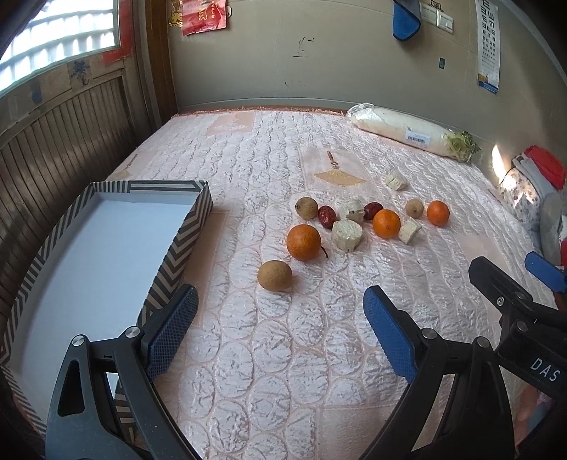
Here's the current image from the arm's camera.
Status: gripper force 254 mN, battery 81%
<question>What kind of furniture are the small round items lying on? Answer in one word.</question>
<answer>Bed</answer>
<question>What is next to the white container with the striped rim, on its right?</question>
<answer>A quilted surface with small round items on it is to the right of the container.</answer>
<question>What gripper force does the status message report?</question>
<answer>254 mN</answer>
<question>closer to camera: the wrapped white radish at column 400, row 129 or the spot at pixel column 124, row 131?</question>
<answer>wrapped white radish at column 400, row 129</answer>
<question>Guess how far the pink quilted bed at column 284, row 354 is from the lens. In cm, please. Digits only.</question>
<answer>14.4</answer>
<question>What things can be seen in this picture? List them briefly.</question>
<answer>Small orange, brown, dark red and pale round items, a long wrapped white item, a striped-rim container, black gripper fingers</answer>
